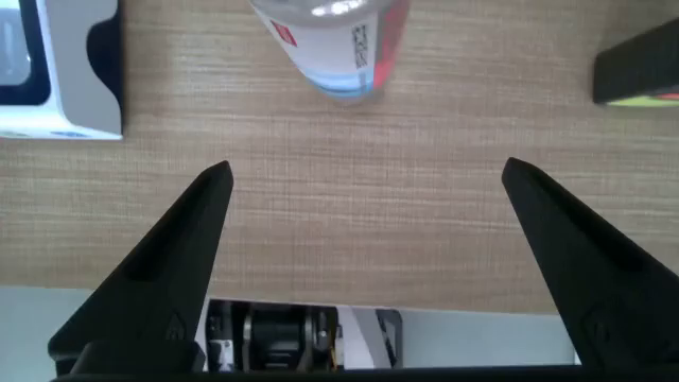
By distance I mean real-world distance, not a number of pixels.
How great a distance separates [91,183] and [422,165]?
0.794 feet

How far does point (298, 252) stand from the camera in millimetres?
248

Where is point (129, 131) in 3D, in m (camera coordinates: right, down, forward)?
(-0.151, -0.042, 0.248)

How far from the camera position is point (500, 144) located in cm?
23.1

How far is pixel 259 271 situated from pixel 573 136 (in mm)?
236

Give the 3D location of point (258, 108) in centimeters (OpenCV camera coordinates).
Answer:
(-5.6, -5.6, 24.0)

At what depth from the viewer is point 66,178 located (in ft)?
0.837

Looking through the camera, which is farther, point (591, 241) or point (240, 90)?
point (240, 90)

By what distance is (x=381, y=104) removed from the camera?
0.767ft

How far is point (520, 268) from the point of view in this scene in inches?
9.43

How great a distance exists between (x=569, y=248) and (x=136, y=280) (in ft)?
0.343

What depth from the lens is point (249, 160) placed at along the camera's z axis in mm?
244

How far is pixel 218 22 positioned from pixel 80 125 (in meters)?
0.110

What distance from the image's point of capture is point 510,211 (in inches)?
9.29

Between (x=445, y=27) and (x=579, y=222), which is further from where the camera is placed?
(x=445, y=27)

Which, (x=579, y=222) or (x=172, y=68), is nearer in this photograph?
(x=579, y=222)

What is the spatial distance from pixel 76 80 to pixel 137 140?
2.24 inches

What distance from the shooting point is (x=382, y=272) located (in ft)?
0.806

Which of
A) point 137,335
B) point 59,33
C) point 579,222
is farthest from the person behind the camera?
point 59,33

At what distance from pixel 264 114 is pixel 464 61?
0.456 ft

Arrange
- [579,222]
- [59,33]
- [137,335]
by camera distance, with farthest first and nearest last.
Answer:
[59,33] → [579,222] → [137,335]

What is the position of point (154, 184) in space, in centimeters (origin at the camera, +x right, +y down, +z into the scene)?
(-13.5, -0.4, 25.0)

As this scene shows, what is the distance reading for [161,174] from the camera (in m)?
0.249
